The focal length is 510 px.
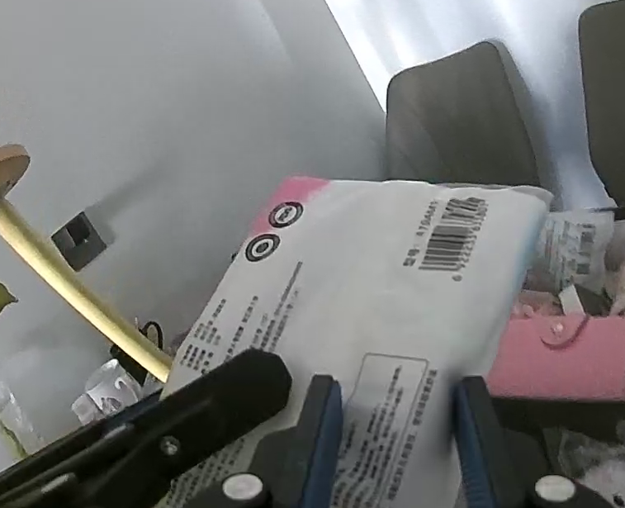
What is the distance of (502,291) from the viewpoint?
0.13 m

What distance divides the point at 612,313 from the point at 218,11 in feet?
3.62

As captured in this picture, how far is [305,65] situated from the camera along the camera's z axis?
1.27 meters

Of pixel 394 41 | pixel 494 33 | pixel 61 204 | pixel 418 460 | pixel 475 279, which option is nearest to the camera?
pixel 418 460

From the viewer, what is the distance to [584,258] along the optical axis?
36.7 centimetres

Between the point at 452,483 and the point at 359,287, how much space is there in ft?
0.20

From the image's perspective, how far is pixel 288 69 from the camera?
48.69 inches

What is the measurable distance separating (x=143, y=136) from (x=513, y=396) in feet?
2.96

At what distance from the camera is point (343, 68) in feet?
4.48

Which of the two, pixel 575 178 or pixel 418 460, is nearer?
pixel 418 460

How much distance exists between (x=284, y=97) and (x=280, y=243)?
111.9cm

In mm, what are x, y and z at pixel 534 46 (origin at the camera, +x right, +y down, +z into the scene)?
(506, -496, 1037)

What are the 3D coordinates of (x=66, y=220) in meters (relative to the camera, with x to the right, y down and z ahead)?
(-0.459, -0.062, 0.857)

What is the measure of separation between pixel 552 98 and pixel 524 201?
1120 mm

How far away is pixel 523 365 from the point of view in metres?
0.30

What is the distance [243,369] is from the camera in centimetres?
13.7

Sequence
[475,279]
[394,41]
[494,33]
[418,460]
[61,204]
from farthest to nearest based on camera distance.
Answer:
[394,41], [494,33], [61,204], [475,279], [418,460]

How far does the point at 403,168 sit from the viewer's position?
1.32 metres

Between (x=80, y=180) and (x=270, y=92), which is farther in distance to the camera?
(x=270, y=92)

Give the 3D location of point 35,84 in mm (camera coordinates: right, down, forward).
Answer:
(-539, -315, 824)

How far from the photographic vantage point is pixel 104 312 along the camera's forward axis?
1.719 ft

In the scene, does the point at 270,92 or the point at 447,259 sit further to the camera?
the point at 270,92

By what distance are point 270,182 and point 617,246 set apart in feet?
2.97
